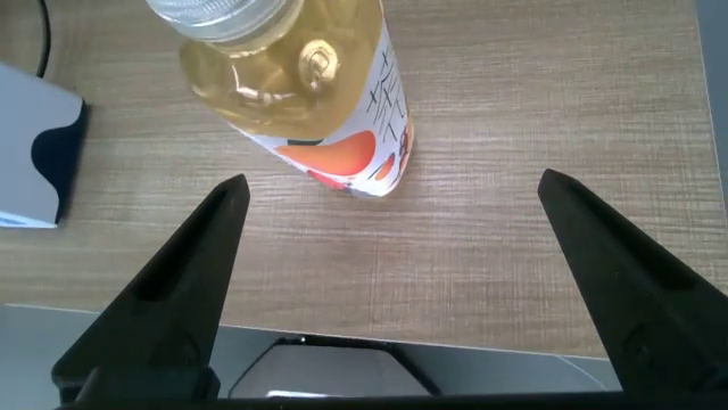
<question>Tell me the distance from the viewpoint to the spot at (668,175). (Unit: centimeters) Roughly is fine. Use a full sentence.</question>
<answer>The scene depth at the spot at (668,175) is 21 centimeters.</answer>
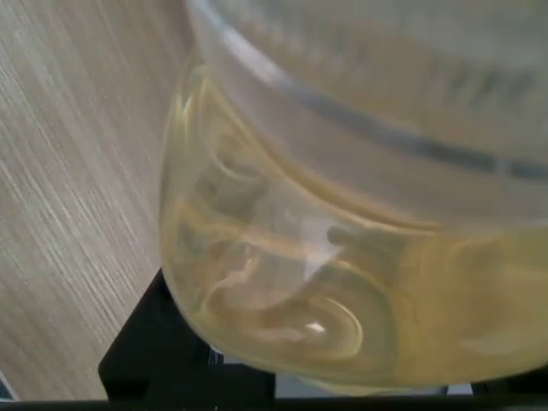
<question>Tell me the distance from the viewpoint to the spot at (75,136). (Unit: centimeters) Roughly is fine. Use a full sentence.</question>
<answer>The scene depth at the spot at (75,136) is 33 centimeters.</answer>
